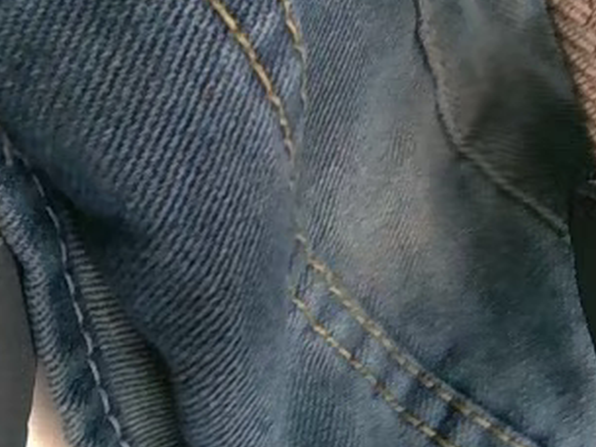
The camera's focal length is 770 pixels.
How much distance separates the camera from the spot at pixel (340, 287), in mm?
118 millimetres or so.
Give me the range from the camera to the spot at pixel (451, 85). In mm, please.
Close to 132 millimetres.
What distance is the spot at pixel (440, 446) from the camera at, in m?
Estimated at 0.128 metres.
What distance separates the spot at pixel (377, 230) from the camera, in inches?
Looks like 4.9 inches.
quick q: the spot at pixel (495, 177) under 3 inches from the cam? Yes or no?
no
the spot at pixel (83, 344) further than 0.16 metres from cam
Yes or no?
no
